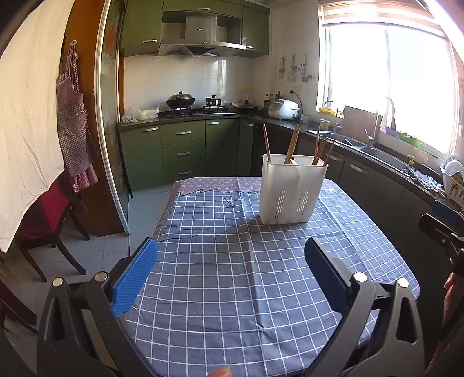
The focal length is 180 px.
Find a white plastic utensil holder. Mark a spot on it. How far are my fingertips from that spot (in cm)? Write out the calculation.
Where the fingertips would meet: pixel (230, 236), depth: about 13.1 cm
White plastic utensil holder: pixel (291, 190), depth: about 37.4 cm
Ahead = object depth - fingertip depth = 37.4 - 13.1 = 24.3 cm
Right of the fingertips: about 13.4 cm
Down from the fingertips: about -3.4 cm
Straight-line distance = sqrt(ahead^2 + right^2 + down^2) = sqrt(24.3^2 + 13.4^2 + (-3.4)^2) = 28.0 cm
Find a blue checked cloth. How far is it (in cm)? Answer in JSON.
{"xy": [249, 261], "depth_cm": 32.5}
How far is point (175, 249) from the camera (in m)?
0.34
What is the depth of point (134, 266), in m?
0.08
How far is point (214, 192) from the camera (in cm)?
55.1
